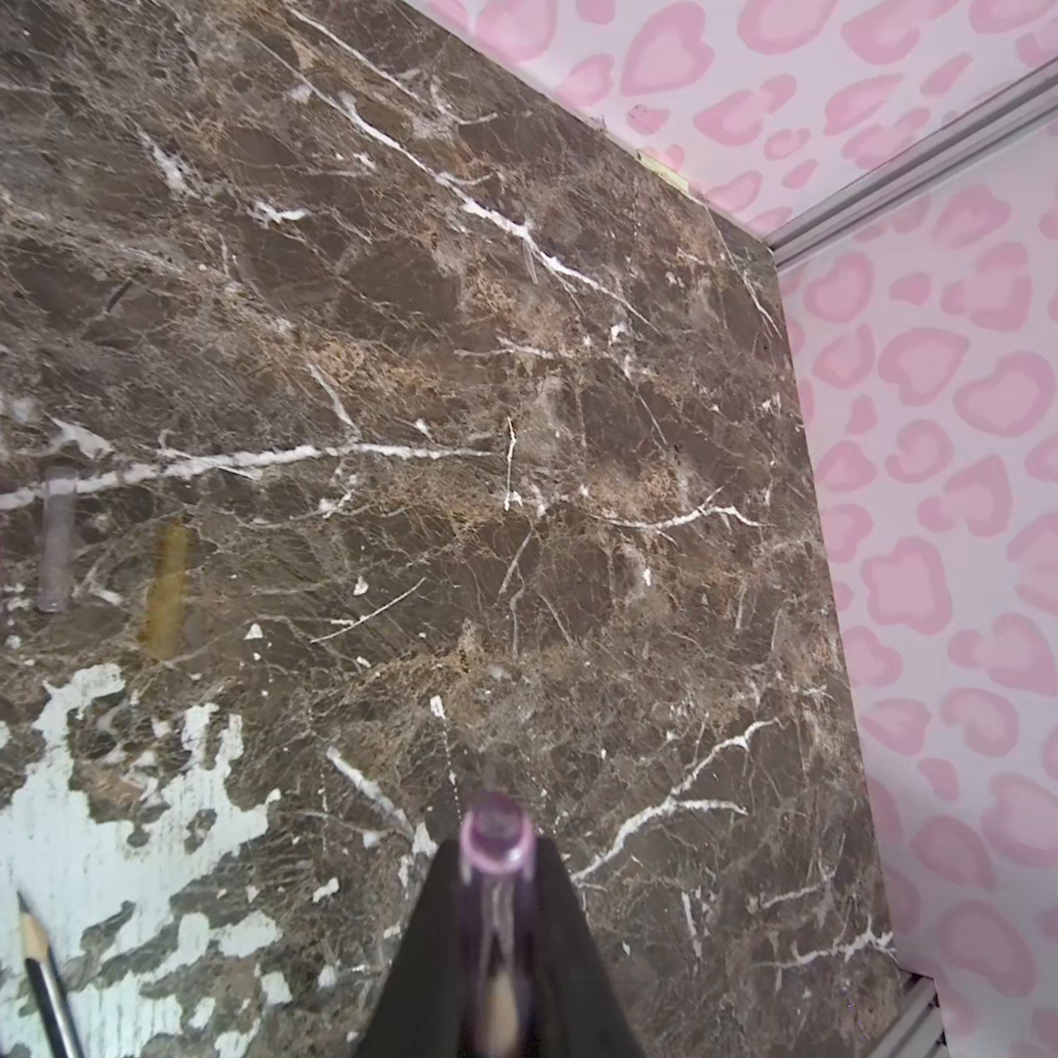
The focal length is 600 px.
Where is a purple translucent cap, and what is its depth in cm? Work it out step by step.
Pixel: (499, 841)
Endpoints: (460, 834), (535, 834)
Span in pixels = 535 - 460 = 75 px
Real span ≈ 1.0 cm
Depth = focal length × real span / span in pixels = 600 × 1.0 / 75 = 8.0 cm
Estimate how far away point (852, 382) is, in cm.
64.9
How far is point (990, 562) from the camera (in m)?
0.556
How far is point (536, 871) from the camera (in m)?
0.081
